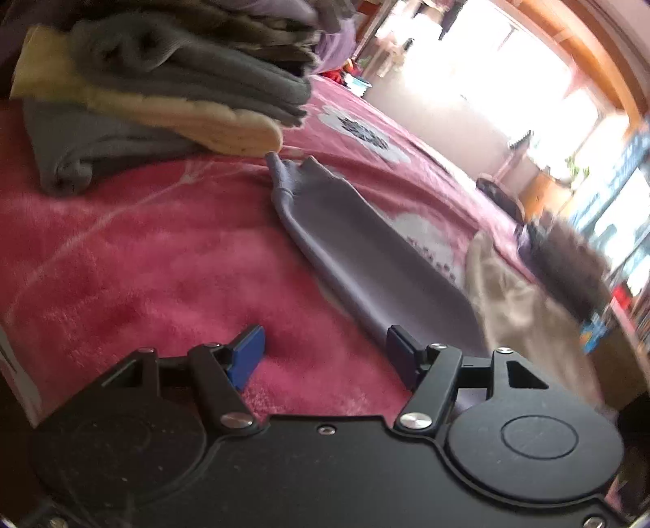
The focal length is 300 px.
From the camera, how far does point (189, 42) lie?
0.484 ft

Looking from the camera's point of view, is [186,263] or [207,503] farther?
[186,263]

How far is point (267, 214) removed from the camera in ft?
0.763

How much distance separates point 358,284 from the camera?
0.232 m

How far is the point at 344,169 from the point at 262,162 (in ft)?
0.419

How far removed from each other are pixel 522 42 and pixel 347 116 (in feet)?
11.845

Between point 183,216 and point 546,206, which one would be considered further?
point 546,206

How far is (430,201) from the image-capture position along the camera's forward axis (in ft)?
1.482

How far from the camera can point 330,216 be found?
267 mm

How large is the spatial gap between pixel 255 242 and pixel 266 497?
179 mm

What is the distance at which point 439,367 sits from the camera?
0.282 ft

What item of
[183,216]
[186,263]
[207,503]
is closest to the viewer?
[207,503]

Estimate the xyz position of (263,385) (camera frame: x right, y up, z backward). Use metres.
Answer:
(-0.029, -0.057, -0.128)

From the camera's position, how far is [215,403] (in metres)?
0.064

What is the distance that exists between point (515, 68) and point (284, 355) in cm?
399.5

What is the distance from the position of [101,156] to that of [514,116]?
153.83 inches

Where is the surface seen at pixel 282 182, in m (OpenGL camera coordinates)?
(-0.037, 0.066, -0.245)

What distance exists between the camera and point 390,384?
0.178 metres

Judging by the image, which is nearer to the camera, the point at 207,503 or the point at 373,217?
the point at 207,503

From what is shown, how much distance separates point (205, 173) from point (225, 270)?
0.102 m

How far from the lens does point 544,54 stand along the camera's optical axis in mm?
2226

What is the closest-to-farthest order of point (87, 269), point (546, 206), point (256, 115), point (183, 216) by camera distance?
1. point (87, 269)
2. point (183, 216)
3. point (256, 115)
4. point (546, 206)

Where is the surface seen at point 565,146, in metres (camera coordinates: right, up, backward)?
(2.932, 1.413, -2.635)
